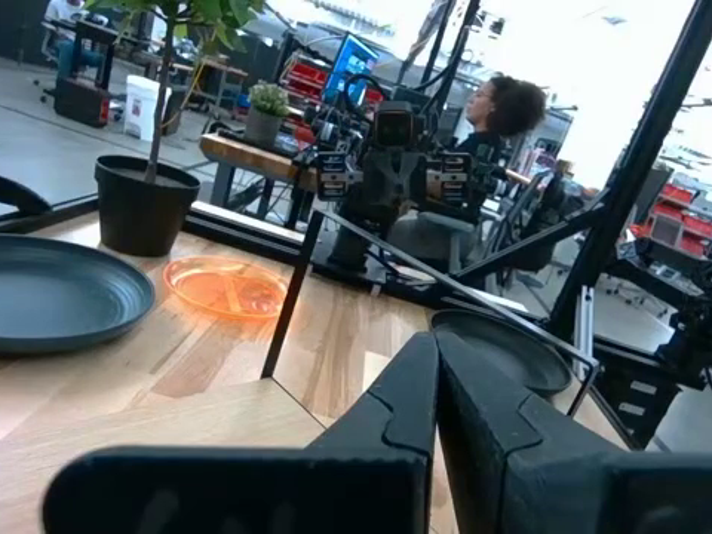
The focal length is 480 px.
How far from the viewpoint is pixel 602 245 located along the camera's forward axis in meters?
0.734

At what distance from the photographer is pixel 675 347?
0.768 m

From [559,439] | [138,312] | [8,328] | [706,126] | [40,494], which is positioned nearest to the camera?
[559,439]

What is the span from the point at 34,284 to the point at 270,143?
5.817 ft

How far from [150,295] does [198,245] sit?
0.796 ft

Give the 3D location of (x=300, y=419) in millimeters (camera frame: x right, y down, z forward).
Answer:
(-38, 105, 333)

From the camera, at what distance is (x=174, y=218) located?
24.66 inches

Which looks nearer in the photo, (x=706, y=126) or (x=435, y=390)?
(x=435, y=390)

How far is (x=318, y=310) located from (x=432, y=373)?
55.6cm

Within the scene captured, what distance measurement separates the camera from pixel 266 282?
665 millimetres

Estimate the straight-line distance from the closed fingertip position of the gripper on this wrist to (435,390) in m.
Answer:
0.034

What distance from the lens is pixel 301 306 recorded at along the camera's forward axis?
2.077 ft

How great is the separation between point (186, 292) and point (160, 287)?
0.028 m

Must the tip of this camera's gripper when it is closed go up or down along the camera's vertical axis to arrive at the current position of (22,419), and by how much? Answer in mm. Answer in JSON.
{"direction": "down", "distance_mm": 80}

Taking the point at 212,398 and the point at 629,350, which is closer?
the point at 212,398

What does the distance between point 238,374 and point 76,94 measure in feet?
17.760

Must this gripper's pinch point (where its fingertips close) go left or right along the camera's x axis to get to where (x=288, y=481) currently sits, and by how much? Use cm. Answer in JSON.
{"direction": "left", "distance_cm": 2.4}

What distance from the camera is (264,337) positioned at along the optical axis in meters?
0.527

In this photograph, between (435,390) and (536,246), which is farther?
(536,246)

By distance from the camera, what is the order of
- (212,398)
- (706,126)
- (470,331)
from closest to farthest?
(212,398) → (470,331) → (706,126)

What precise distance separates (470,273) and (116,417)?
1.941 ft

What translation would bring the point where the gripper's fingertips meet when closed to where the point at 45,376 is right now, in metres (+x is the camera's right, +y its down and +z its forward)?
(-0.251, 0.062, 0.267)

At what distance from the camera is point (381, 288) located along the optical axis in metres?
0.763

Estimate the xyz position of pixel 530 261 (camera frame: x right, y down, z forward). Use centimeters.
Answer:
(29.1, -0.9, 78.1)

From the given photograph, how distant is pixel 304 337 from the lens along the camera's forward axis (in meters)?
0.557

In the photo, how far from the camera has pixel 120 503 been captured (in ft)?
0.117

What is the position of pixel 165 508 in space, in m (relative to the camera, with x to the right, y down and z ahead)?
(-0.014, 0.018, 0.036)
